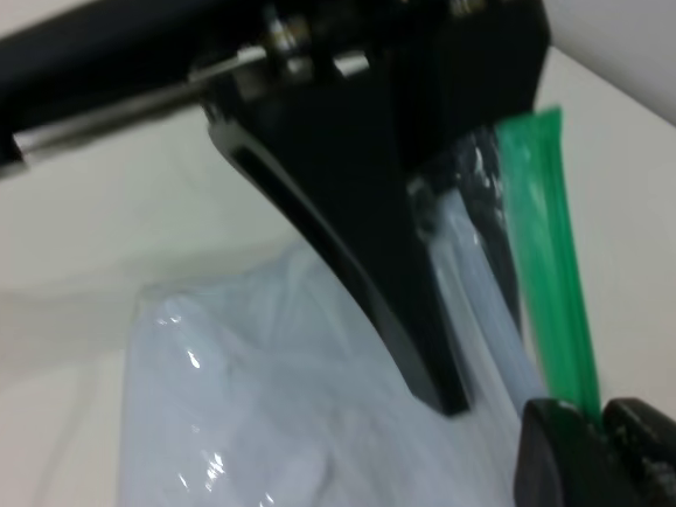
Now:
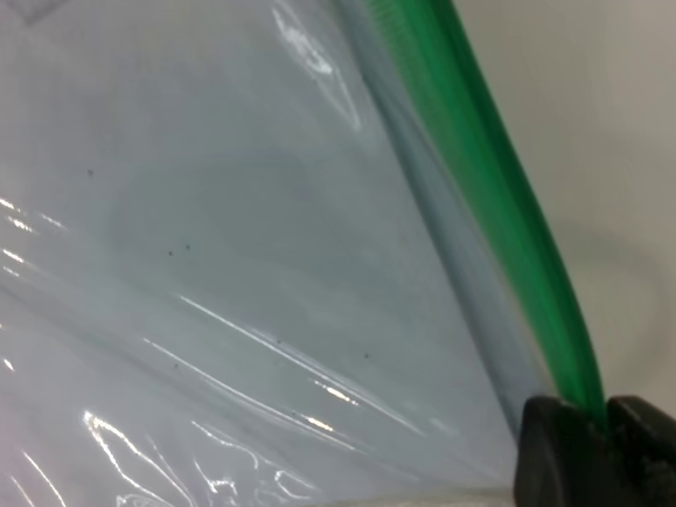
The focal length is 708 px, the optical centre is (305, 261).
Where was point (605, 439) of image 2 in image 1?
on the gripper
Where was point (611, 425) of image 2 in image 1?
on the gripper
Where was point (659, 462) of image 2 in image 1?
on the gripper
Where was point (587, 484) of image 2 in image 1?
on the gripper
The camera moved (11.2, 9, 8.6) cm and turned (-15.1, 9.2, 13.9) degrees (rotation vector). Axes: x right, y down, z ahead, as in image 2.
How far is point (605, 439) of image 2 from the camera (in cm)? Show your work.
In image 1: it moves with the camera, so can't triangulate
Estimated depth: about 10.9 cm
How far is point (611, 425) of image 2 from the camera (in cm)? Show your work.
In image 1: it moves with the camera, so can't triangulate
Estimated depth: about 11.4 cm
